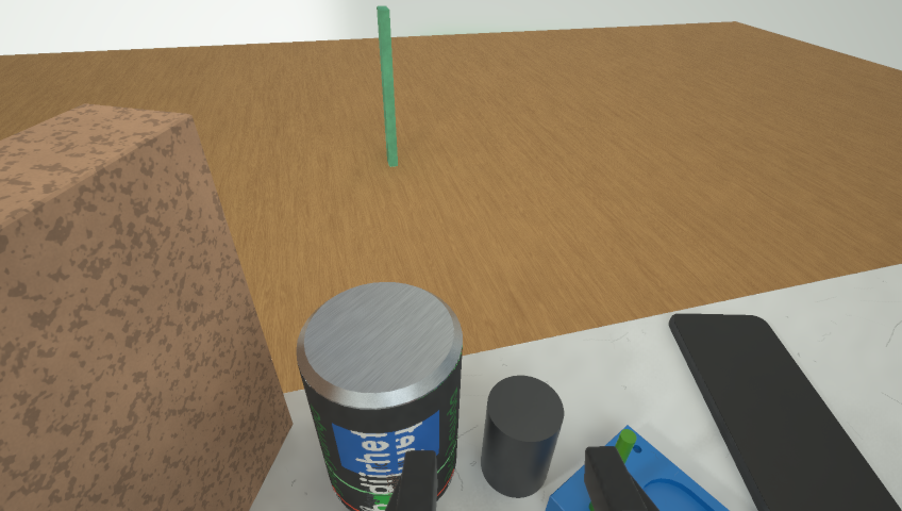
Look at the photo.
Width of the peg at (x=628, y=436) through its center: 7 millimeters
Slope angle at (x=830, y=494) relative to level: 0°
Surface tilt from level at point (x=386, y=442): 90°
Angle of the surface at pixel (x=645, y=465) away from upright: 90°
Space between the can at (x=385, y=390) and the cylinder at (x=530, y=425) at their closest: 14 millimeters
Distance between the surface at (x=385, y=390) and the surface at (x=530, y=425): 87 millimeters
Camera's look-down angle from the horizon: 38°
